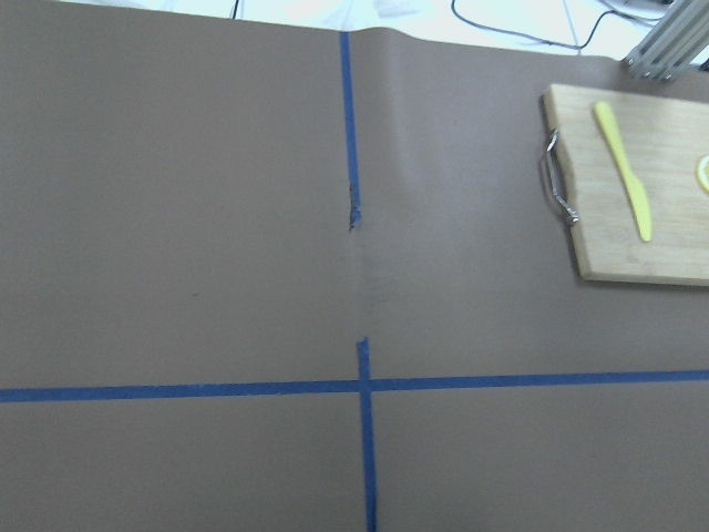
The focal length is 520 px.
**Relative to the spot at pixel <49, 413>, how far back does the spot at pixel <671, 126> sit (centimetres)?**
22.8 centimeters

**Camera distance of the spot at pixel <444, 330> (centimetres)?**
47.1 centimeters

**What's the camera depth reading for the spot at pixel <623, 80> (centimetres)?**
63.8 centimeters

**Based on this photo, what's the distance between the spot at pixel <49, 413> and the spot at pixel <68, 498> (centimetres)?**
6.3 centimeters

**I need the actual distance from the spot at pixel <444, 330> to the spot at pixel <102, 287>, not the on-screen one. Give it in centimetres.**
29.8 centimeters

